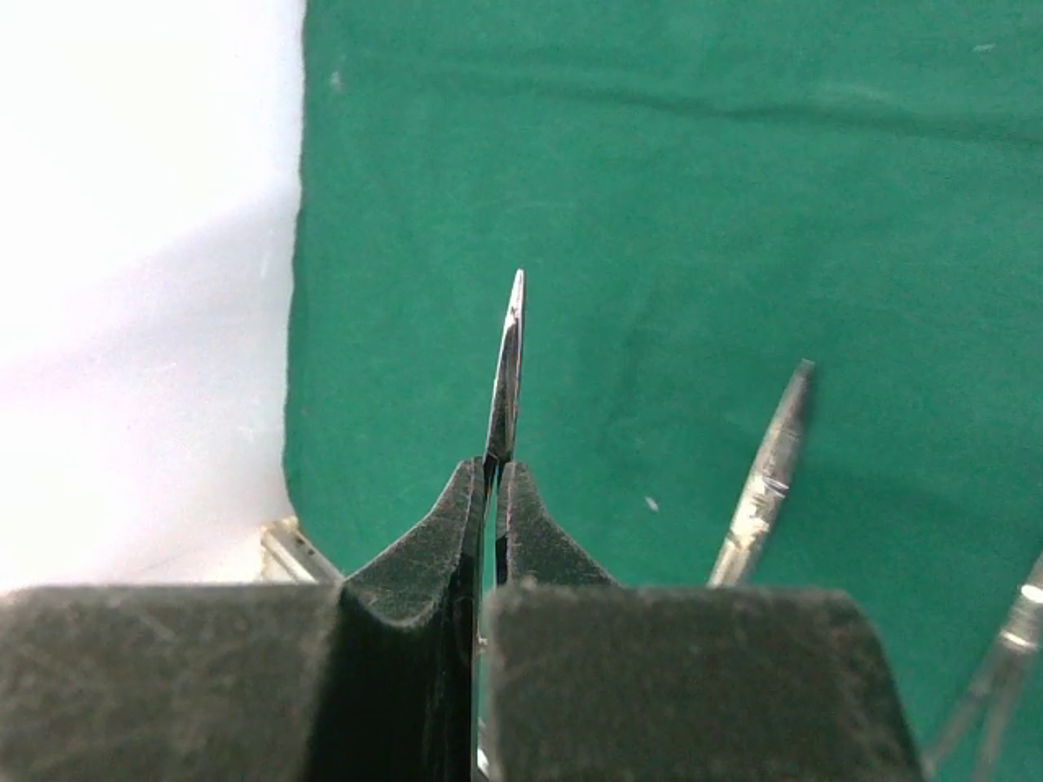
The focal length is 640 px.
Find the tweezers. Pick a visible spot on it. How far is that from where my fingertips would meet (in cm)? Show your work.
Where the fingertips would meet: at (501, 479), depth ~ 14.9 cm
Tweezers: at (766, 489), depth ~ 19.8 cm
Ahead = object depth - fingertip depth = 19.8 - 14.9 = 4.9 cm
Right of the fingertips ~ 8.1 cm
Down from the fingertips ~ 1.0 cm
Distance = sqrt(ahead**2 + right**2 + down**2) = sqrt(4.9**2 + 8.1**2 + 1.0**2) = 9.5 cm
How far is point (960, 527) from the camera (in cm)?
16.2
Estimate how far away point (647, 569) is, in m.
0.237
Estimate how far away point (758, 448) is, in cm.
19.8
